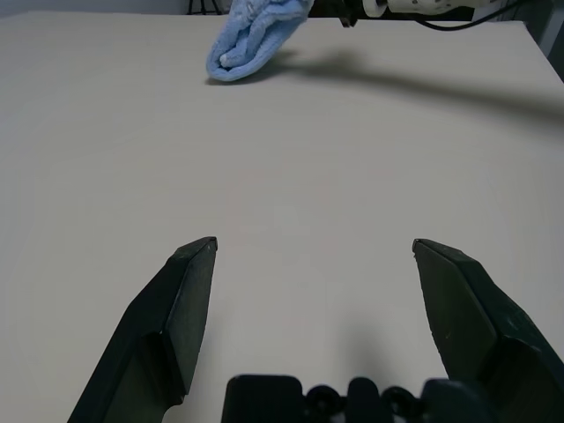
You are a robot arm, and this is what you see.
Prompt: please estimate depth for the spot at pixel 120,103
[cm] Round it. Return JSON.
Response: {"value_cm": 40}

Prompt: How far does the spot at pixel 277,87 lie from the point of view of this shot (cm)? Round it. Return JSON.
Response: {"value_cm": 41}

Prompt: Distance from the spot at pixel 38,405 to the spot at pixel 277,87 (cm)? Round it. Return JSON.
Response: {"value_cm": 37}

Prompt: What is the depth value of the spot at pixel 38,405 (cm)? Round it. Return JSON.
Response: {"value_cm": 16}

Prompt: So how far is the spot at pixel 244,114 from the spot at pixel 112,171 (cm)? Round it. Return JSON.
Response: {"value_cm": 14}

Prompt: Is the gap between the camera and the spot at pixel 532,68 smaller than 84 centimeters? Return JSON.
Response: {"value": true}

